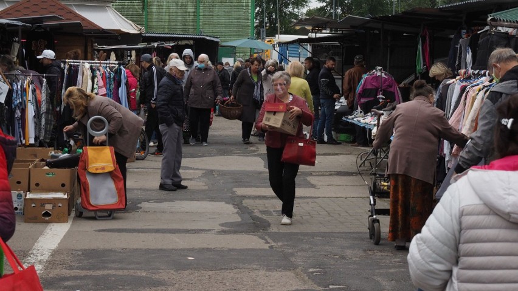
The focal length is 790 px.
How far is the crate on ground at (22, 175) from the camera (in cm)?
955.5
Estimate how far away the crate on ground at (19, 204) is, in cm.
953.1
